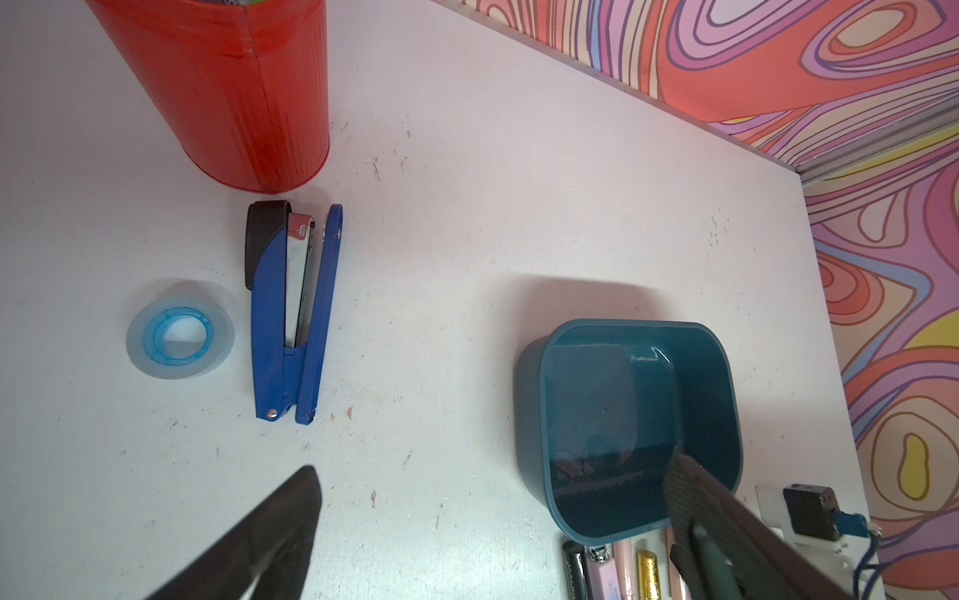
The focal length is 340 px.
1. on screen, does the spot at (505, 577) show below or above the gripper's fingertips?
Below
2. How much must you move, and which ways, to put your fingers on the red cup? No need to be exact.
120 millimeters to the left; 107 millimeters up; 125 millimeters forward
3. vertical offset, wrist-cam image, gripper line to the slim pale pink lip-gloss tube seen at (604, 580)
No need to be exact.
263 millimeters down
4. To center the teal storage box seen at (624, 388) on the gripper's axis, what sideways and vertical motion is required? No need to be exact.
162 millimeters to the right; 170 millimeters down
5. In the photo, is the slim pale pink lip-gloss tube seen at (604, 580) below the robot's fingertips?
Yes
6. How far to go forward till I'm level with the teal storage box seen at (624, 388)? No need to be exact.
Approx. 229 millimeters
